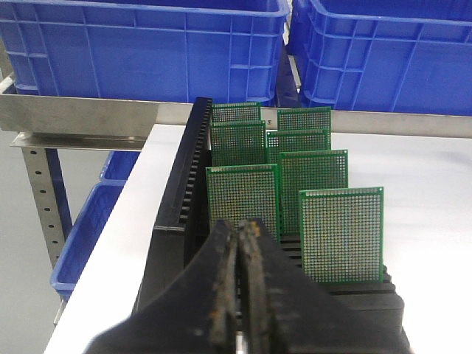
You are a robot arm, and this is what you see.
What's the minimum gripper opening that fits around the boards? Tell me briefly.
About 61 millimetres across.
distance from camera to the rack? Answer in a sentence.
The rack sits about 242 millimetres away.
The boards @ (341, 233) from the rack @ (181, 207), distance? Tell me briefly.
About 121 millimetres, straight-line.
